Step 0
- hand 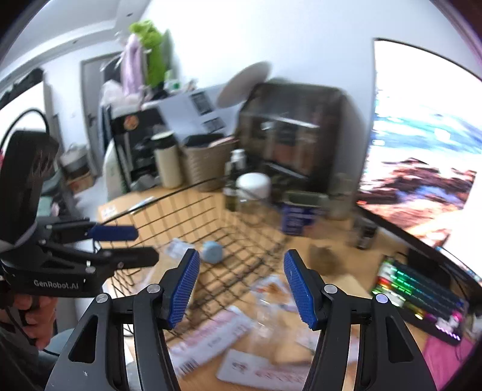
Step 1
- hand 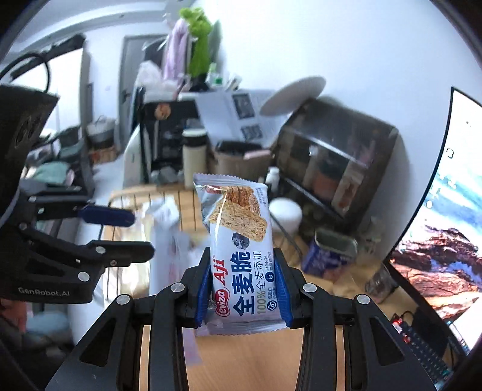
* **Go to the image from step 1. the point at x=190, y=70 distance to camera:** 97.4 centimetres
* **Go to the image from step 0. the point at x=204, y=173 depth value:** 52.1 centimetres
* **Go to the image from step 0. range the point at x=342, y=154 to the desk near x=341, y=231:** 20.2 centimetres
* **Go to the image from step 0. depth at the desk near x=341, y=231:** 40.7 centimetres
